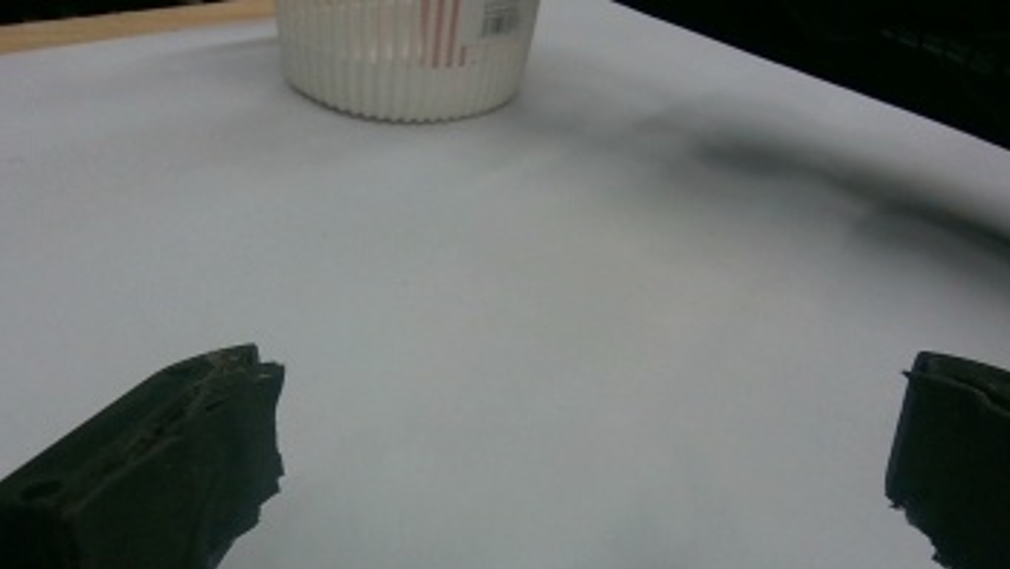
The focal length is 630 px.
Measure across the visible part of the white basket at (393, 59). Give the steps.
Physical span ≈ 13.6 cm
Opposite edges: (282, 60), (526, 60)
Span in the image = 526 − 282 = 244 px
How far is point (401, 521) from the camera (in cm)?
17.0
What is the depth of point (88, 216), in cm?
24.2
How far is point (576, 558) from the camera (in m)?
0.17
